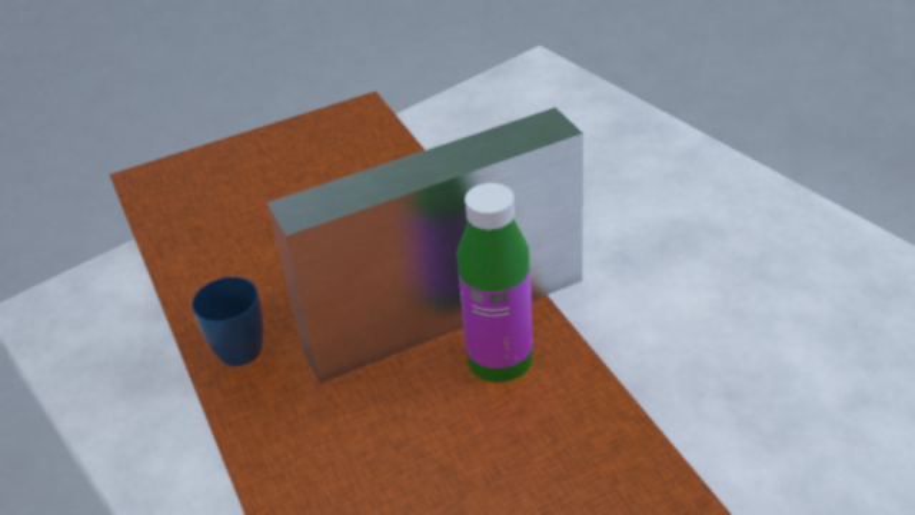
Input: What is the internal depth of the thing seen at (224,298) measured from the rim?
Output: approx. 4.9 cm
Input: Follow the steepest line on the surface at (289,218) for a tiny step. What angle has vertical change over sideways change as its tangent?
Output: approx. 0 deg
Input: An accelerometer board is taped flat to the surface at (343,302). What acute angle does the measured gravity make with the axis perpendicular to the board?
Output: approx. 90 deg
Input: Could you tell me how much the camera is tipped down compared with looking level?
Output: approx. 41 deg
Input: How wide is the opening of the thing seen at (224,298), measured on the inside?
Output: approx. 4.4 cm
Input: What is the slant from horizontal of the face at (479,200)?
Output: approx. 0 deg
